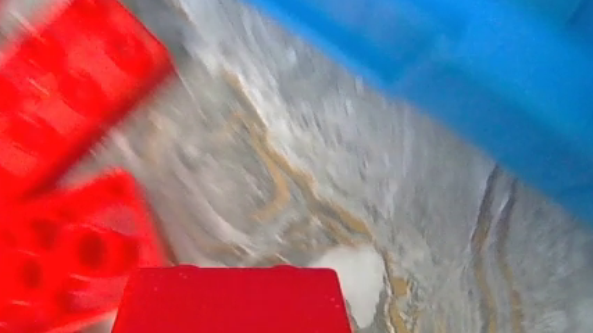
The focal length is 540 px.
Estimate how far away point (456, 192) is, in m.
0.148
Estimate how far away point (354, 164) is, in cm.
15.1
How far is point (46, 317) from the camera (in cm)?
12.8
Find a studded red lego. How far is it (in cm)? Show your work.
Position in the image: (9, 129)
Endpoints: (2, 57), (87, 147)
Apparent size = sqrt((87 - 2)**2 + (147 - 57)**2) = 124 px
True size ~ 3.2 cm
Depth = focal length * true size / apparent size = 540 * 3.2 / 124 = 13.9 cm
